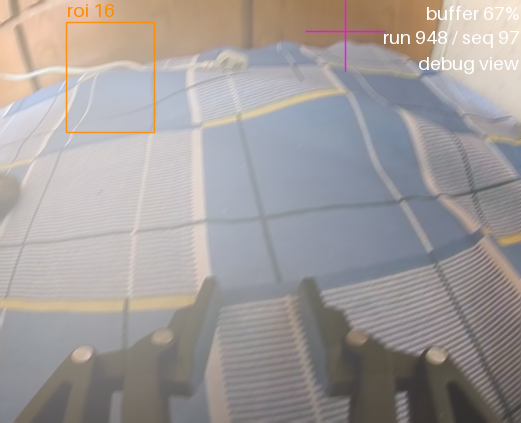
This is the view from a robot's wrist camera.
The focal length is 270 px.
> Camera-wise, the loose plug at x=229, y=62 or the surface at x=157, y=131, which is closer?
It looks like the surface at x=157, y=131 is nearer.
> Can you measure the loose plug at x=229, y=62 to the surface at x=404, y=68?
I get 0.279 m.
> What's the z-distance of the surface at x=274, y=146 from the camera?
Estimated at 0.200 m.
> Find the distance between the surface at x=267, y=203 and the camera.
Around 0.163 m.
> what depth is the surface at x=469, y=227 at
Around 0.144 m.
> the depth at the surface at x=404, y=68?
Looks like 0.345 m.
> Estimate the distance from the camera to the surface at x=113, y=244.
About 0.140 m.
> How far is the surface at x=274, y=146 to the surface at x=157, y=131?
roughly 0.102 m
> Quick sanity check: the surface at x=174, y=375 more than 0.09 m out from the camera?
no
